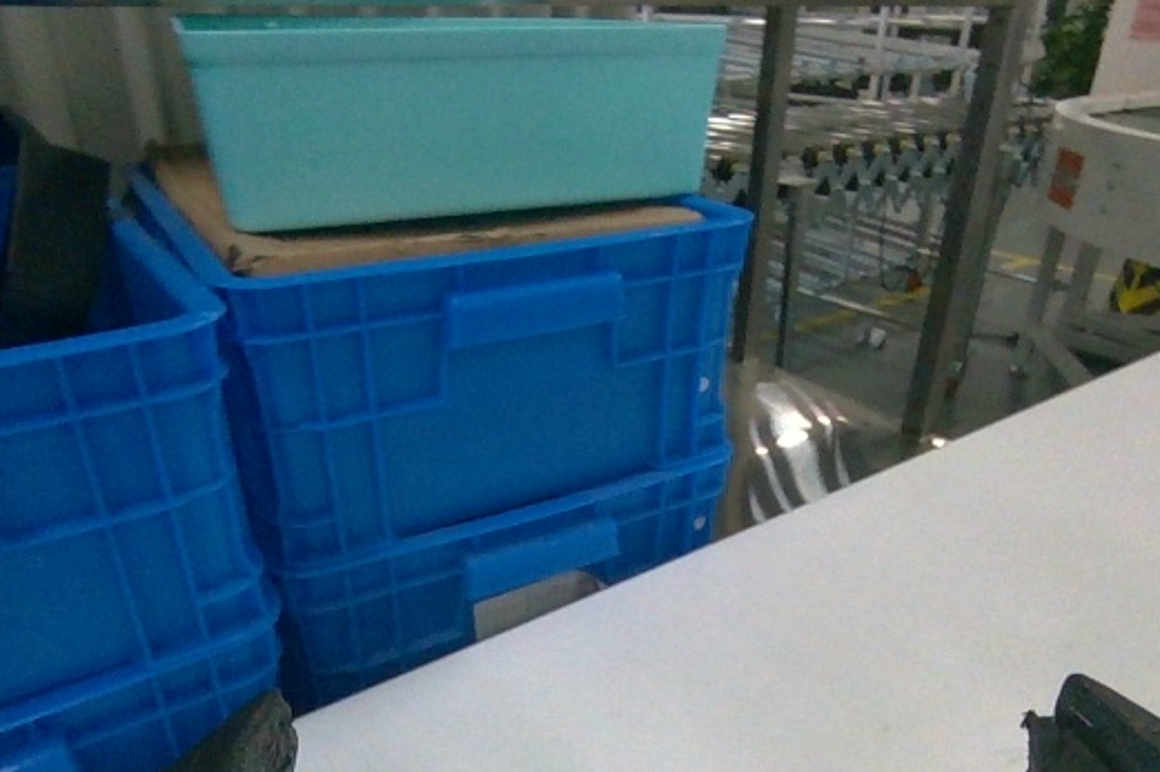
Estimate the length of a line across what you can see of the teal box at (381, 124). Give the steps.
Real size ~ 29.6 cm
Edges: (203, 123), (703, 126)
Size in the image = sqrt((703 - 203)**2 + (126 - 123)**2) = 500 px
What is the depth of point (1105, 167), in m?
1.861
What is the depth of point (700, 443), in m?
0.611
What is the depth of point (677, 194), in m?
0.593
